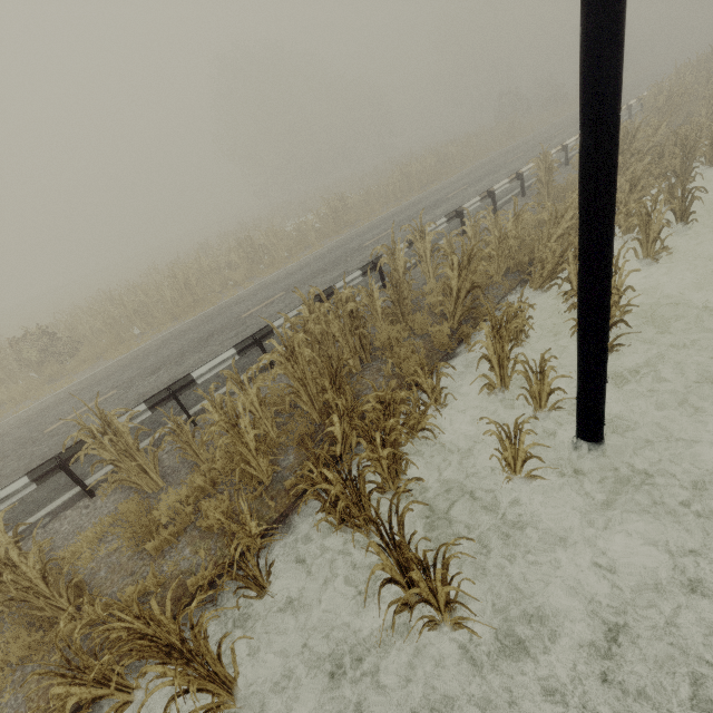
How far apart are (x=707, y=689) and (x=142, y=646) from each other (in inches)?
172

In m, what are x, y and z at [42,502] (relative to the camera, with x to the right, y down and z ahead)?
(-5.69, 2.66, 6.47)

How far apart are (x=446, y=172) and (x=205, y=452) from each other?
2484 cm

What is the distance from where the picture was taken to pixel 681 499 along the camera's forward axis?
3934 mm

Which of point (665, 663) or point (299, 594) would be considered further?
point (299, 594)

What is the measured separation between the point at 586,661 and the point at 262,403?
484cm

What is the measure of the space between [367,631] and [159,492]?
13.3 feet

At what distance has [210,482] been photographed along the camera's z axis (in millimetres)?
5555

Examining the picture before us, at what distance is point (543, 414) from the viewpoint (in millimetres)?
5152

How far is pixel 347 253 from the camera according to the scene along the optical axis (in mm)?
14273

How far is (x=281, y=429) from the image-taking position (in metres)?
6.30

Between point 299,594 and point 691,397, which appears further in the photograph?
point 691,397

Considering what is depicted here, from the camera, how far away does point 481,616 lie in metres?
3.58

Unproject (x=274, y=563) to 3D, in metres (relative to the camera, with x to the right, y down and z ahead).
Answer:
(-1.06, 2.68, 4.62)

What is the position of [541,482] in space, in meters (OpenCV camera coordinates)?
(2.38, 1.63, 4.58)

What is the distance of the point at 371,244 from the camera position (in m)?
14.2

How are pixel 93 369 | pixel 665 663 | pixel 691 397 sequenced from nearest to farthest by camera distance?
pixel 665 663, pixel 691 397, pixel 93 369

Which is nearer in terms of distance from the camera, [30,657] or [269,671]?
[269,671]

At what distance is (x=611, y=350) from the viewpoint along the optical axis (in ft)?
18.8

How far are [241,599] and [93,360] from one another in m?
13.6

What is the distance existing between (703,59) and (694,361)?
24097 mm

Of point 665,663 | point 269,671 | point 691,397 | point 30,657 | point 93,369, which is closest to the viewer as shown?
point 665,663
